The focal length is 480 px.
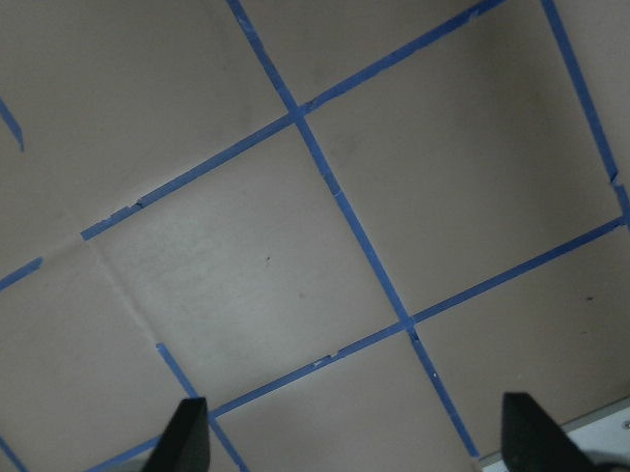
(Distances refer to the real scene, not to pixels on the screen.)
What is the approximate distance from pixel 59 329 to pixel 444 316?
411 mm

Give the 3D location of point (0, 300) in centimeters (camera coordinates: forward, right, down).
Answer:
(51.4, -33.6, 6.9)

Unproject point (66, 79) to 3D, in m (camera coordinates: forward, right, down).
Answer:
(0.450, -0.232, -0.147)

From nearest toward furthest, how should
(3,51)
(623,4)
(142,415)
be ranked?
1. (623,4)
2. (3,51)
3. (142,415)

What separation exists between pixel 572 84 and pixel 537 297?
20.8 centimetres

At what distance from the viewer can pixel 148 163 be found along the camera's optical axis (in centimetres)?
46.9

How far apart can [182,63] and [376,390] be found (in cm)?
38.8

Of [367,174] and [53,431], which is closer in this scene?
[367,174]

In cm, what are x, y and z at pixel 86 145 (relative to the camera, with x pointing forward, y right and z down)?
(46.6, -22.1, -8.7)

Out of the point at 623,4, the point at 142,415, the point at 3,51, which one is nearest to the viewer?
the point at 623,4

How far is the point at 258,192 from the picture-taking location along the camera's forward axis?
1.552 ft

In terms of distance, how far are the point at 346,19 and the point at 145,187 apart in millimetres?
247

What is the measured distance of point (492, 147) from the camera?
0.453 metres

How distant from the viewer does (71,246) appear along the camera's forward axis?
1.624ft

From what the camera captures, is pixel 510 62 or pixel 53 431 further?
pixel 53 431

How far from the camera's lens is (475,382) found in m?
0.523

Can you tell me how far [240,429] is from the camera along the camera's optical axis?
0.550m

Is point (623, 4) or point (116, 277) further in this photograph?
point (116, 277)

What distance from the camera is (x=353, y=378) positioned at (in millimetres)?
526

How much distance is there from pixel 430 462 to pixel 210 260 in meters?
0.339

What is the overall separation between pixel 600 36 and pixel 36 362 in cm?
65.3

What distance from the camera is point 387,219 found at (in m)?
0.476

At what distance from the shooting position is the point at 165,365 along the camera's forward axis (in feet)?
1.737
